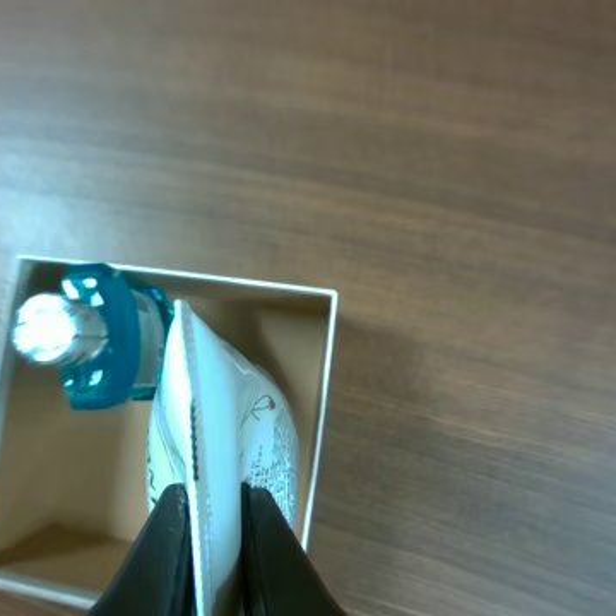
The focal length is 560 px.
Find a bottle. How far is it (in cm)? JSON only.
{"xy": [91, 327], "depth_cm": 24.7}
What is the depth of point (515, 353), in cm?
37.2
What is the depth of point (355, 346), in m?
0.39
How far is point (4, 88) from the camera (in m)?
0.45
